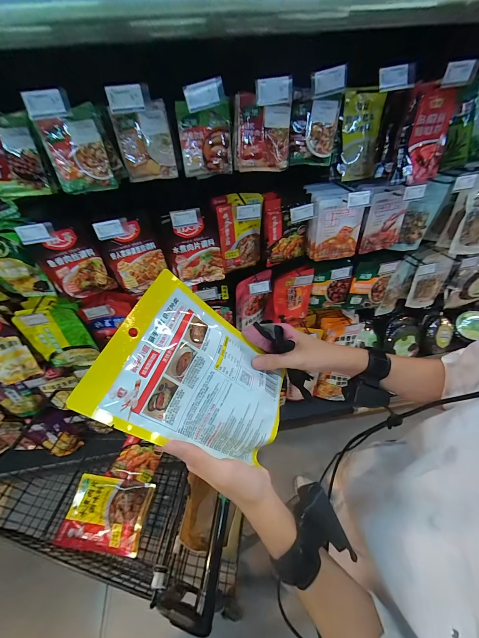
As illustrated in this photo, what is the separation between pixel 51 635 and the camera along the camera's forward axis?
102.4 centimetres

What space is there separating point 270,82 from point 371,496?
76.9cm

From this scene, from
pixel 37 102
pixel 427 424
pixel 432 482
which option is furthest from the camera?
pixel 37 102

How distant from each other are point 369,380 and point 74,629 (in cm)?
159.0

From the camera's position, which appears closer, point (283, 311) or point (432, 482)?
point (432, 482)

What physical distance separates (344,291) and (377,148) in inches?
18.91

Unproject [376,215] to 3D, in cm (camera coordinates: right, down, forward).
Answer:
(44.9, -34.0, 83.9)

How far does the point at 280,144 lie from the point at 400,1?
0.296 meters

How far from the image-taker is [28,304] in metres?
0.897

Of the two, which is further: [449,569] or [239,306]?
[239,306]

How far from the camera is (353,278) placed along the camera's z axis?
3.282 feet

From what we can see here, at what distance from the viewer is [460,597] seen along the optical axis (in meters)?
0.180

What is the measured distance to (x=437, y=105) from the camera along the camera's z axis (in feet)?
2.139

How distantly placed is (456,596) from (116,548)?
2.623ft

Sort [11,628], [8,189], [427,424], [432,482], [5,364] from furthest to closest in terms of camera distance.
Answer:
[11,628], [5,364], [8,189], [427,424], [432,482]

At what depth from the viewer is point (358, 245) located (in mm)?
907

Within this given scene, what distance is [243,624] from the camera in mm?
1017

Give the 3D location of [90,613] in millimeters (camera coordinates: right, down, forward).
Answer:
(-625, 1238, 1076)

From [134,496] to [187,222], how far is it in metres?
0.797

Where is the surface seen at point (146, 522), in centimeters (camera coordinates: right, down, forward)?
(-26.0, 56.9, 71.5)

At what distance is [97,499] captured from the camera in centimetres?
75.0

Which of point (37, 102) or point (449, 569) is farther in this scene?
point (37, 102)

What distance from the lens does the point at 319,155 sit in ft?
2.181
